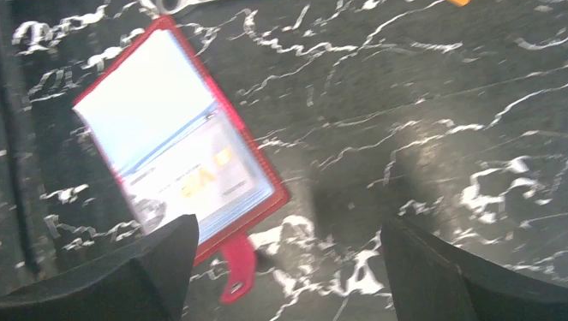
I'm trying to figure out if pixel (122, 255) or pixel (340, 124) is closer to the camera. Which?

pixel (122, 255)

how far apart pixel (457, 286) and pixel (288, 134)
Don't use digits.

seven inches

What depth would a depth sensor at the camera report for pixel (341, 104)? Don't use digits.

nine inches

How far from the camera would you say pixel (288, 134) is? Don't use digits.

ten inches

